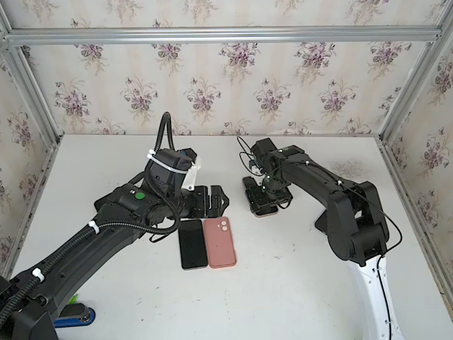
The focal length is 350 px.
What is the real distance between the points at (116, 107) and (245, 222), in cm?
59.0
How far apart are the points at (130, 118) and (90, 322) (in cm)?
66.9
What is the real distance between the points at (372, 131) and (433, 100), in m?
0.25
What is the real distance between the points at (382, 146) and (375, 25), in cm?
44.7
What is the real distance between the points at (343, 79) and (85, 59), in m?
0.83
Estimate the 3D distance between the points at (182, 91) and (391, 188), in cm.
74.4
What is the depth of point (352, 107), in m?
1.22
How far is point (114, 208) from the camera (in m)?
0.55
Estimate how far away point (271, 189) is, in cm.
89.9
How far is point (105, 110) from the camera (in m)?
1.21
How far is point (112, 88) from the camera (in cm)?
116.9
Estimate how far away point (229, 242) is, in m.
0.97
